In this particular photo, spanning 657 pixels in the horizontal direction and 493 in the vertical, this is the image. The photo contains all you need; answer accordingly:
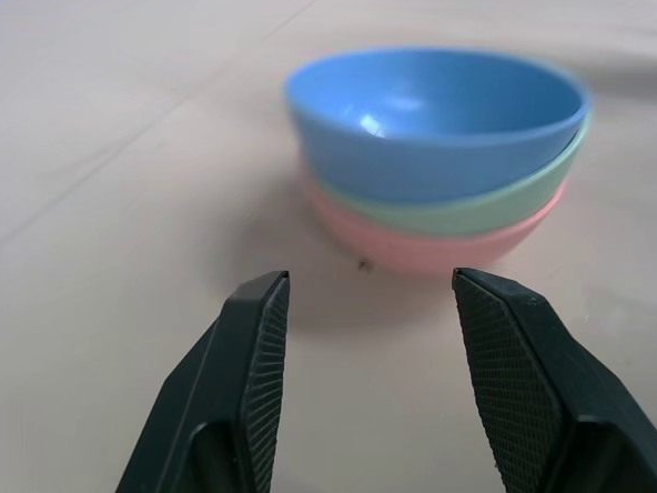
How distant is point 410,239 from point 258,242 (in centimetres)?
9.4

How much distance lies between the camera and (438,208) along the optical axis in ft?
0.56

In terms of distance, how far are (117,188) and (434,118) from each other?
0.21 m

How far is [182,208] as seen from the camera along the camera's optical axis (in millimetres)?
267

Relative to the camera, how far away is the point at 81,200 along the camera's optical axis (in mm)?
281

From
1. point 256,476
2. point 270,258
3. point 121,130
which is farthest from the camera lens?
point 121,130

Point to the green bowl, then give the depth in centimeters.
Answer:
(476,210), 17.0 centimeters

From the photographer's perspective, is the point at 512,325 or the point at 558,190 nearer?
the point at 512,325

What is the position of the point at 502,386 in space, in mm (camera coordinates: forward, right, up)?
(73, 29, -24)

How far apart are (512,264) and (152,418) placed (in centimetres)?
19.0

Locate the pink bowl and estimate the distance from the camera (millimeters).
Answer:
(443, 245), 180 millimeters

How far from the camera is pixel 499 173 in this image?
6.47 inches

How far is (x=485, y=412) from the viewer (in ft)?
0.27

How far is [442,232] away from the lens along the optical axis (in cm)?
17.6

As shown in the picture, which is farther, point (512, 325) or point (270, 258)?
point (270, 258)

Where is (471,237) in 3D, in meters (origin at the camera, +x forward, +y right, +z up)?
(0.178, 0.058, 0.004)

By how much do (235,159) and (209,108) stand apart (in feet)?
0.26

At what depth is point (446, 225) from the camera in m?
0.17

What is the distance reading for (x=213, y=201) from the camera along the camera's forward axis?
26.8cm
